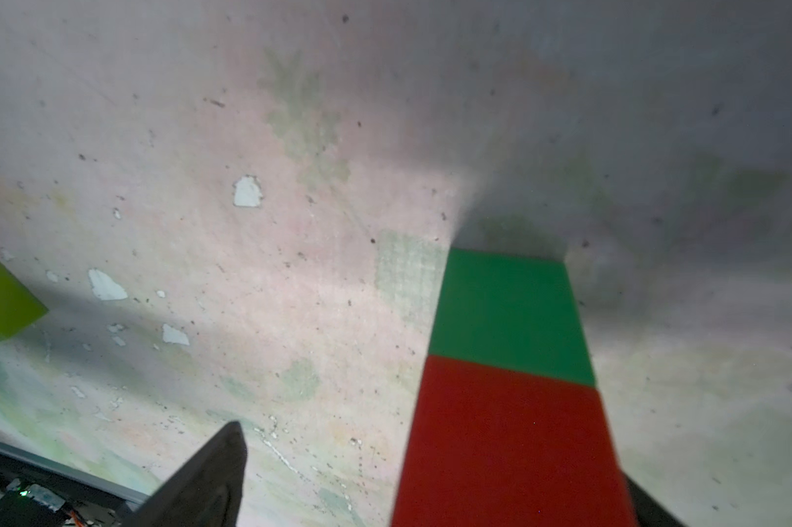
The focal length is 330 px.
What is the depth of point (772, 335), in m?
0.090
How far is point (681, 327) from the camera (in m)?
0.095
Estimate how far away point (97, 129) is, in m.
0.110
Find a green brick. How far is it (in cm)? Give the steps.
Location: (491, 309)
Opposite edges: (440, 297), (580, 325)
Apparent size = √((580 − 440)² + (325 − 297)²) = 143 px
Physical size ≈ 3.2 cm
Depth = focal length × physical size / apparent size = 330 × 3.2 / 143 = 7.4 cm
